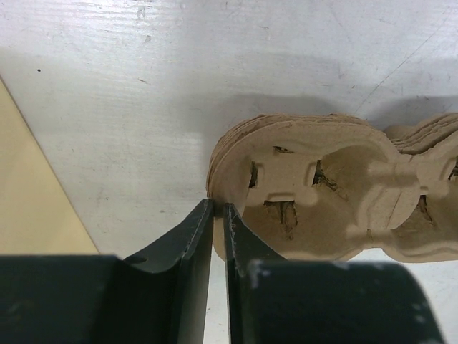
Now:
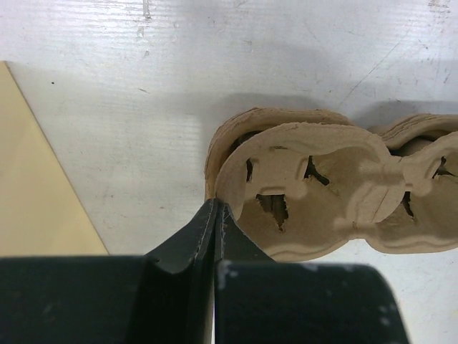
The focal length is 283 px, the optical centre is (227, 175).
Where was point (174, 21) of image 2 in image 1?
[180, 1]
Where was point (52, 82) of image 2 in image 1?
[38, 70]
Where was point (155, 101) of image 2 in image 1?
[157, 94]
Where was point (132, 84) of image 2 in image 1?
[130, 73]
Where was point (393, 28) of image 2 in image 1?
[430, 15]
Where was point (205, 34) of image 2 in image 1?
[215, 18]
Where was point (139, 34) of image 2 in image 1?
[140, 16]
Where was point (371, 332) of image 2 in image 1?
on the gripper
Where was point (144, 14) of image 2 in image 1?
out of view
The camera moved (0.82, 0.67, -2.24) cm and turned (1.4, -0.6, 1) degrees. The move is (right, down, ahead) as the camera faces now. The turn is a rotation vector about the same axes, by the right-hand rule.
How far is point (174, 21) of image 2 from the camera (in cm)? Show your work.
Same point in image 1: (180, 1)
Lens distortion: small
Corrected for the turn = (180, 1) rotated by (-1.4, 0.6, -1) degrees = (181, 11)
Disparity in y = 11 - 21 = -10 px
Pixels from centre = 11 - 175 = -164 px
Depth = (focal length * move down - pixels from centre * move ahead) / disparity = (283 * 0.67 - (-164) * (-2.24)) / (-10) = (189.61 - 367.36) / (-10) = -177.75 / (-10) = 17.8 cm
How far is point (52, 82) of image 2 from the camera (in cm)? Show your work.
Same point in image 1: (38, 70)
Lens distortion: small
Corrected for the turn = (38, 70) rotated by (-1.4, 0.6, -1) degrees = (42, 82)
Disparity in x = 42 - 52 = -10 px
Pixels from centre = 42 - 227 = -185 px
Depth = (focal length * move right - pixels from centre * move ahead) / disparity = (283 * 0.82 - (-185) * (-2.24)) / (-10) = (232.06 - 414.4) / (-10) = -182.34 / (-10) = 18.2 cm
